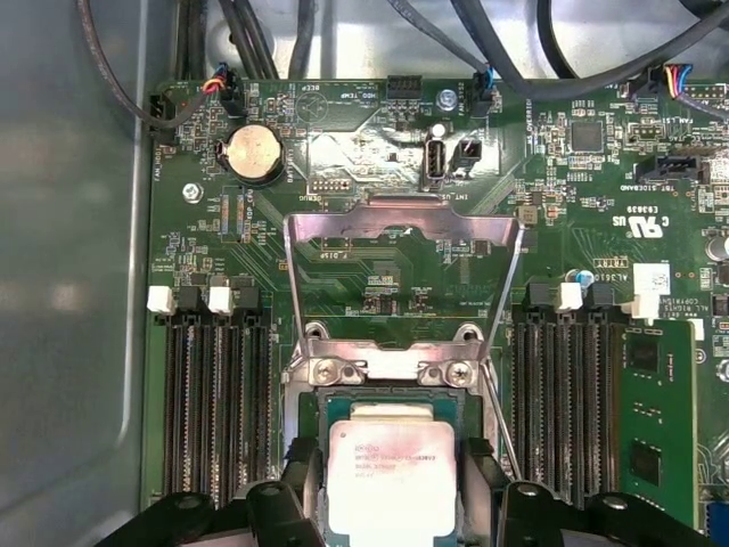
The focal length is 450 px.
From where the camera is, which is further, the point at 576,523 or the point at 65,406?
the point at 65,406

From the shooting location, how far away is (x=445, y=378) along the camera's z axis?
0.517 ft

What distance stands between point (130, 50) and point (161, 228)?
0.063m

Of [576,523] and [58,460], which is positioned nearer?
[576,523]

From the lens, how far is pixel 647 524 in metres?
0.094

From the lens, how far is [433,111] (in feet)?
0.553

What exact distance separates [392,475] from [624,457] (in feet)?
0.256

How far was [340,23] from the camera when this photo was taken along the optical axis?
187 mm

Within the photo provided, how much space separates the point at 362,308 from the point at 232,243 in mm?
54

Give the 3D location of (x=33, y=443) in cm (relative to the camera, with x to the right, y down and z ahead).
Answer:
(-8.5, 4.3, 11.5)

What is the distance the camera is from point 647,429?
0.140m

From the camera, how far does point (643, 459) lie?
0.463 ft

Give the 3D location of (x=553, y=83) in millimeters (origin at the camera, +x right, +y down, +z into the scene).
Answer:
(68, -69, 160)

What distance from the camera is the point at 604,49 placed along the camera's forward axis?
181 millimetres

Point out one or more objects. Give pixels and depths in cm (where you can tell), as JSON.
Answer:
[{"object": "green motherboard", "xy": [343, 160], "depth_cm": 16.8}, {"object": "cpu cover", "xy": [399, 222]}]

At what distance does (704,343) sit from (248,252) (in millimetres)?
168

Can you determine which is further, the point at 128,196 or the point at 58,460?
the point at 128,196

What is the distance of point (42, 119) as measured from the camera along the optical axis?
0.117 meters
